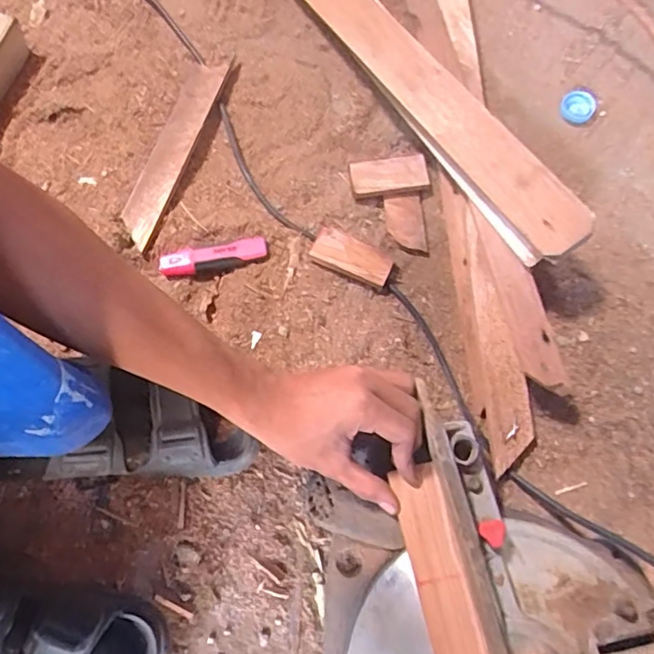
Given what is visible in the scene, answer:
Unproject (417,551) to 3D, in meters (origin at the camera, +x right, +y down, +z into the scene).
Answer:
(0.066, 0.164, 0.396)

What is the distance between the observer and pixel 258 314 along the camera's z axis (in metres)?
0.52

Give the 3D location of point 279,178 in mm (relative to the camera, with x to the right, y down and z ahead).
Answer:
(-50, -157, 572)

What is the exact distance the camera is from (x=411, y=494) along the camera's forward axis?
406 millimetres

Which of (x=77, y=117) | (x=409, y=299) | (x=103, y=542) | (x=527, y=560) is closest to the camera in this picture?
(x=527, y=560)

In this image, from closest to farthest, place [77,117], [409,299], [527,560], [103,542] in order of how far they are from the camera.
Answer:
[527,560] → [103,542] → [409,299] → [77,117]

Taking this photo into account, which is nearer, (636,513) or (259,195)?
(636,513)

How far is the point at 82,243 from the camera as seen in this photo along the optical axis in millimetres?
341

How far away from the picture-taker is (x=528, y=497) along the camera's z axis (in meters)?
0.45

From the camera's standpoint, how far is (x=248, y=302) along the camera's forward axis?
520 millimetres

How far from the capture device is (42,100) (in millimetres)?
603

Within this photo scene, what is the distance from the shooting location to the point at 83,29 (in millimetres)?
659

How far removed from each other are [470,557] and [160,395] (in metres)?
0.26

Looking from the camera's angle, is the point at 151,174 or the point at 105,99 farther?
the point at 105,99

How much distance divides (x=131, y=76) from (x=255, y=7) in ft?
0.56

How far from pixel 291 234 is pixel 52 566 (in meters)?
0.36

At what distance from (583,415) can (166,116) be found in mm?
528

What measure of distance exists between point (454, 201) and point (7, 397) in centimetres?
41.6

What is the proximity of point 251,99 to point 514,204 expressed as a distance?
32.8 cm

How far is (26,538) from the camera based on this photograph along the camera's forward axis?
44.7cm

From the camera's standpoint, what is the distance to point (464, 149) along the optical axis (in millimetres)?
491

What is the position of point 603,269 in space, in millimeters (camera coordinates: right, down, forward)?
(262, -54, 514)

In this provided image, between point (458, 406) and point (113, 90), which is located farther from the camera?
point (113, 90)
